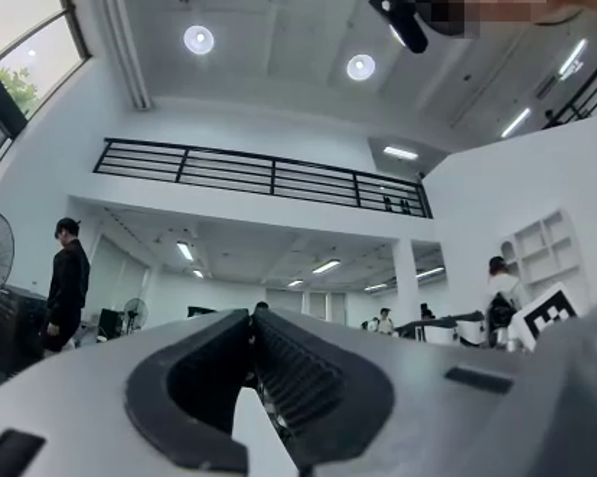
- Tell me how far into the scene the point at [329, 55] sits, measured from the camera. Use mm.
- About 3793 mm
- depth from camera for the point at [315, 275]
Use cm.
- About 633.3 cm
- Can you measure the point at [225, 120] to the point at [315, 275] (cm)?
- About 467.7 cm
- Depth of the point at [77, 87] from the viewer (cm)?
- About 160.0 cm
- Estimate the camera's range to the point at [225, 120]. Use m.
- About 3.600 m
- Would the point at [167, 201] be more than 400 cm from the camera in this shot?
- No
